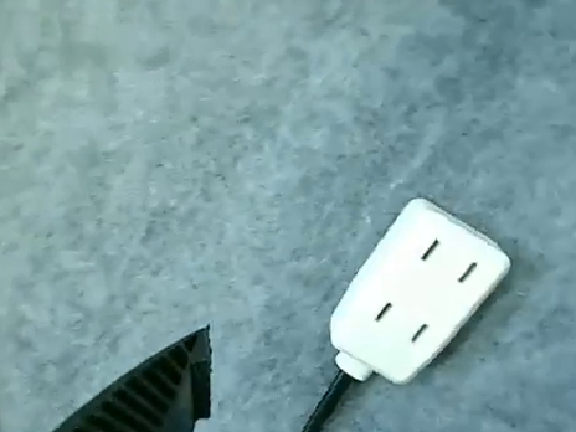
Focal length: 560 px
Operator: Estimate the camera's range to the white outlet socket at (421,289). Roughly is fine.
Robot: 15 cm
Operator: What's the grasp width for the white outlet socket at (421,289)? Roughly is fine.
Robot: 3 cm
